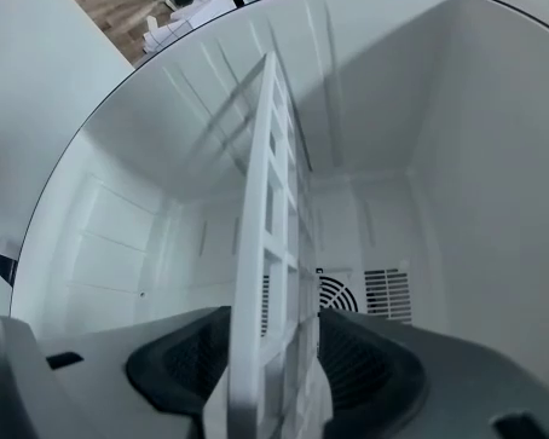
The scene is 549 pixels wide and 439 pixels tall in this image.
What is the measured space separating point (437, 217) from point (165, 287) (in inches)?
15.13

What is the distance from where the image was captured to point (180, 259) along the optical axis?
10.81 inches

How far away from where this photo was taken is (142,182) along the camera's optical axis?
9.57 inches

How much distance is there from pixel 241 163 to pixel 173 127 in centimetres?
9.2

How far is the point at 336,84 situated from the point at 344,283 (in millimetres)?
194

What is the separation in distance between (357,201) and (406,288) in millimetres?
119

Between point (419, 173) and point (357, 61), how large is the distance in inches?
6.13

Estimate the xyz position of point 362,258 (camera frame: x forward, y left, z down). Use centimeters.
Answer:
(19.3, -9.9, 4.4)

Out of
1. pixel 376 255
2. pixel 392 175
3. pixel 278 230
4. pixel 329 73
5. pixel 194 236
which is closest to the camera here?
pixel 278 230

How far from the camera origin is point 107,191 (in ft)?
0.628

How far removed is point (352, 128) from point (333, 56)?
0.078m

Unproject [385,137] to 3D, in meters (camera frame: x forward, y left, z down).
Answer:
(0.172, -0.121, -0.090)

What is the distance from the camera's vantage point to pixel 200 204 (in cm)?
30.6

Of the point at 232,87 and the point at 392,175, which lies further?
the point at 392,175

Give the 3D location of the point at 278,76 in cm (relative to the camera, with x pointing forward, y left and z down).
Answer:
(11.7, -0.3, -10.8)

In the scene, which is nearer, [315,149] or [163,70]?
[163,70]

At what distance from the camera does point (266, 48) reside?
0.348ft

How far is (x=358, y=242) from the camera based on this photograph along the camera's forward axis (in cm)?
20.1

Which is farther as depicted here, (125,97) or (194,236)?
(194,236)

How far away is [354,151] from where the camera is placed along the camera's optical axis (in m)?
0.198

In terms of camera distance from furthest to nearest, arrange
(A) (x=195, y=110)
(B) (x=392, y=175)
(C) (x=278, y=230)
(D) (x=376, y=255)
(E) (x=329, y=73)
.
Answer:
(B) (x=392, y=175), (D) (x=376, y=255), (A) (x=195, y=110), (E) (x=329, y=73), (C) (x=278, y=230)

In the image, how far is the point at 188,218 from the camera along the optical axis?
30.4cm

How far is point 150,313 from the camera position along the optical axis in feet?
0.770
